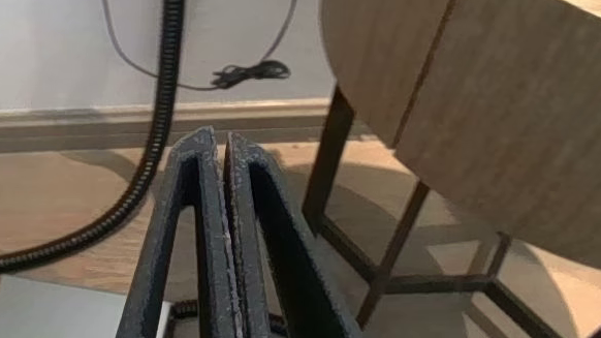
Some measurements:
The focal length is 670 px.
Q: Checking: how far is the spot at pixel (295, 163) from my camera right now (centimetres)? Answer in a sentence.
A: The distance from the camera to the spot at pixel (295, 163) is 96 centimetres.
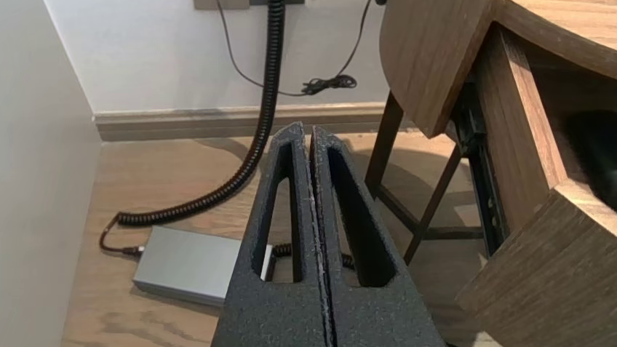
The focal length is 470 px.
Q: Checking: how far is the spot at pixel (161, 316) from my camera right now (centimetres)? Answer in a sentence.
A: The distance from the camera to the spot at pixel (161, 316) is 73 centimetres.
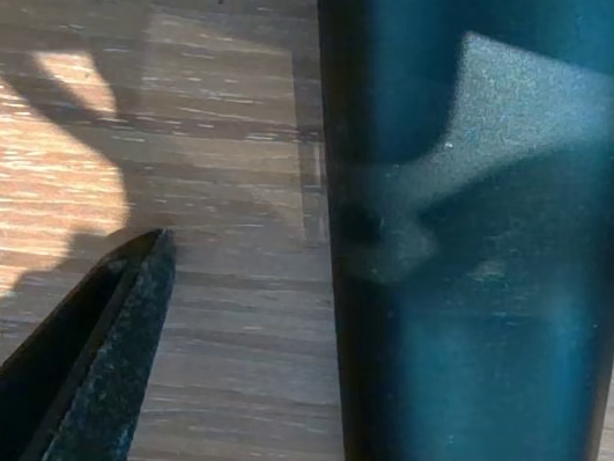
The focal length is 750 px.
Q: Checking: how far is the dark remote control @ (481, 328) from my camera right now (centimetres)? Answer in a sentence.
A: The distance from the camera to the dark remote control @ (481, 328) is 7 centimetres.
